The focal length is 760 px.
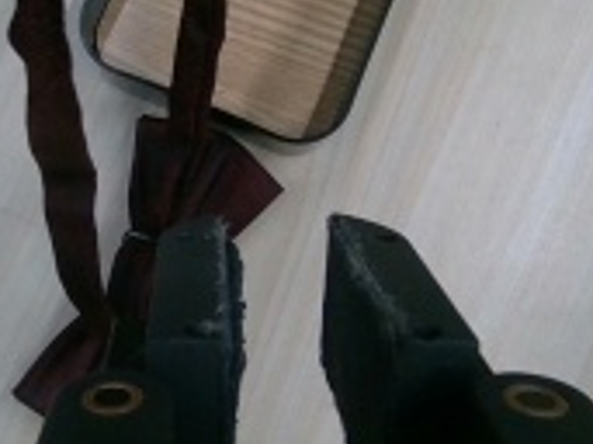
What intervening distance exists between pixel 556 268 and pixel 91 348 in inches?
6.95

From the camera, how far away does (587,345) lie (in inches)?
11.69

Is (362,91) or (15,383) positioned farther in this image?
(362,91)

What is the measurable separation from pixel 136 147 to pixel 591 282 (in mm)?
179

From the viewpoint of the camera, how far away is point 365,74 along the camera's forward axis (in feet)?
0.97

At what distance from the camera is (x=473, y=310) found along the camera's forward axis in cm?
29.3

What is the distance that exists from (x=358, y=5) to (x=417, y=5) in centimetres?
2.6

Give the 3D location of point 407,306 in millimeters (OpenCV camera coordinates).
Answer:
(12, 9, 84)

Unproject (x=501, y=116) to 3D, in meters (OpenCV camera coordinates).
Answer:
(0.077, -0.040, 0.299)

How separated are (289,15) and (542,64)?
10.0 cm

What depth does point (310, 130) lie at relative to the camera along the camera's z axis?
0.28 meters

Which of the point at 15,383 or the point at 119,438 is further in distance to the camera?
the point at 15,383

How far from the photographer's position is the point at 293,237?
0.941ft

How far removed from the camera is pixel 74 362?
0.26 metres

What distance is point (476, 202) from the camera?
0.30 meters

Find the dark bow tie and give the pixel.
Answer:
(171, 189)

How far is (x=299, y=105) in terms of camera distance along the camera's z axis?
0.28 m
